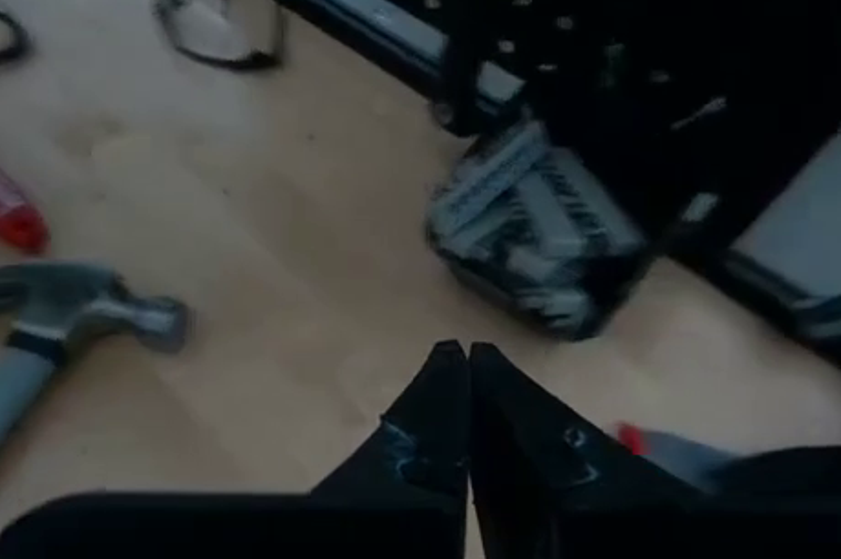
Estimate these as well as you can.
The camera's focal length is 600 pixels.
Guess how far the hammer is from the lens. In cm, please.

26.4

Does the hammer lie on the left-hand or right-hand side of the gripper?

left

